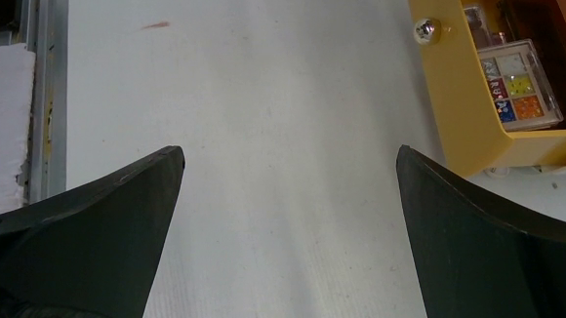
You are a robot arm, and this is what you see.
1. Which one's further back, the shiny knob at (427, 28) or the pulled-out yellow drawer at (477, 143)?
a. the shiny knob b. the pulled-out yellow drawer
a.
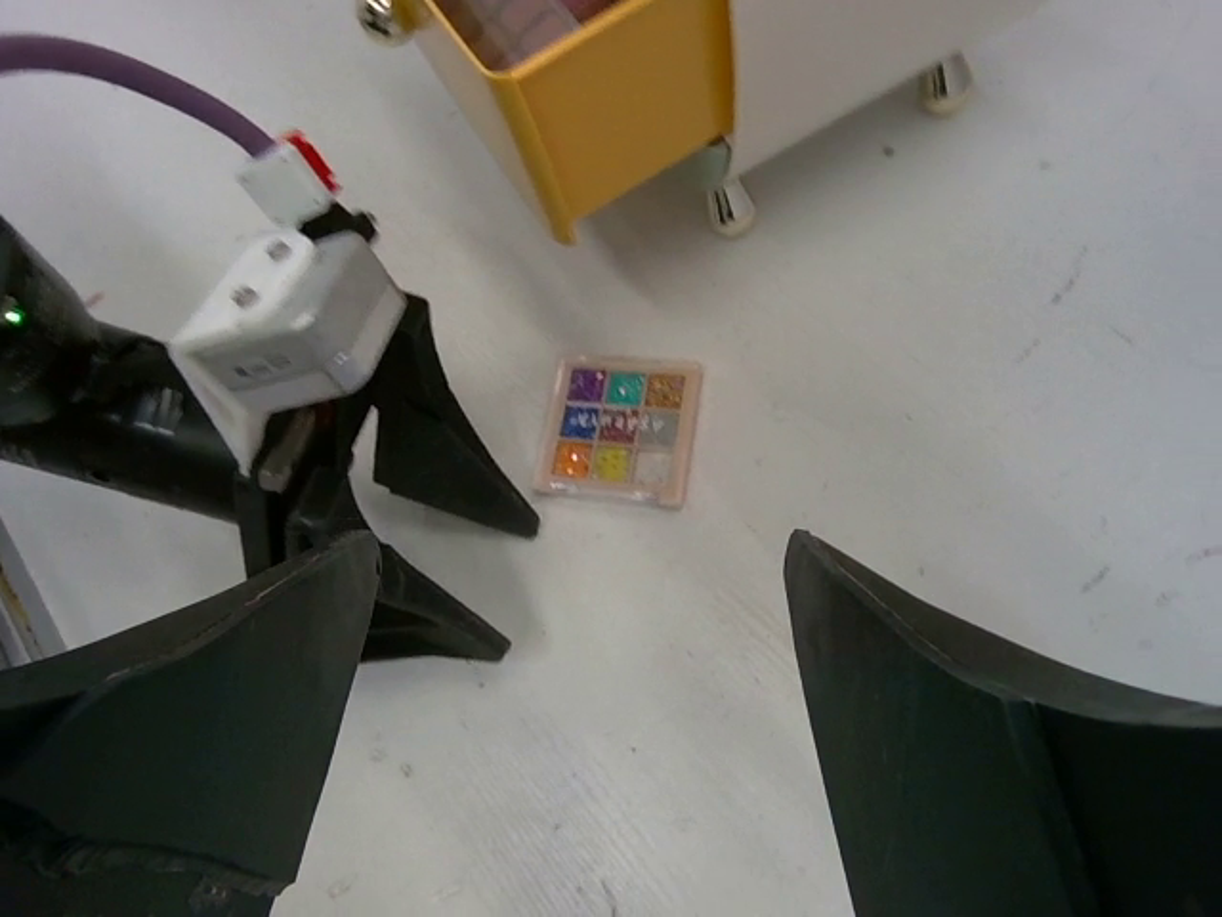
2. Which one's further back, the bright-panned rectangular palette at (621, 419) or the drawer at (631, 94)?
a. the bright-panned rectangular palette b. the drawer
a.
